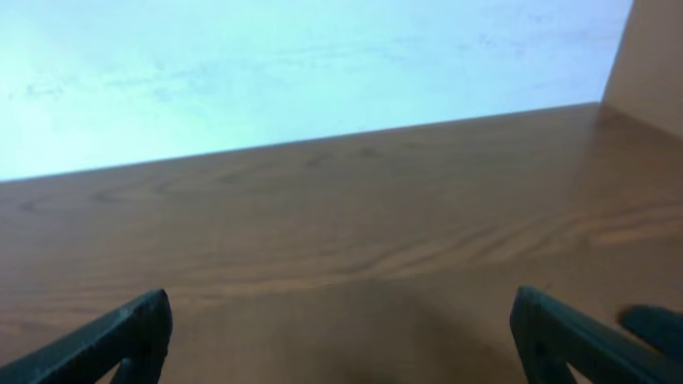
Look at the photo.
Compare the surface at x=471, y=92 with the surface at x=527, y=161: which one is closer to the camera?
a: the surface at x=471, y=92
b: the surface at x=527, y=161
-> b
How far does the camera sit from the pale wall located at x=300, y=64?
a: 548 mm
b: 897 mm
-> a
How much further from the lens than the surface at x=297, y=240 is the surface at x=662, y=69?
a: 260 mm
b: 124 mm
-> b
Report the point-to-point distance between the pale wall located at x=300, y=64 and the surface at x=108, y=222.
a: 359 mm
b: 180 mm
-> a
what depth is the surface at x=587, y=269 at
a: 322 mm
b: 671 mm
-> a
When you look at this photo, can you tell me which of the two, the surface at x=288, y=269 or the surface at x=108, y=222, is positioned farther away from the camera that took it?
a: the surface at x=288, y=269
b: the surface at x=108, y=222
-> b
